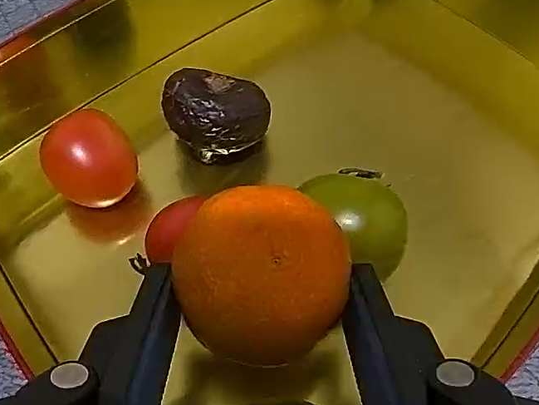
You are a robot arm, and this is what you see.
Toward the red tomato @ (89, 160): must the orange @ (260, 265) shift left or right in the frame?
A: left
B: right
A
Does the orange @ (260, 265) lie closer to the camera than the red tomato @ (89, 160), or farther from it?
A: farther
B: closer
B
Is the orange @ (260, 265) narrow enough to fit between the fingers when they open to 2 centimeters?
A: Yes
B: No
B
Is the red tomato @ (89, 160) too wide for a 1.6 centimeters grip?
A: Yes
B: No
A
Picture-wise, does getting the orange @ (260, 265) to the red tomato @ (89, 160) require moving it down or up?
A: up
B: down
A
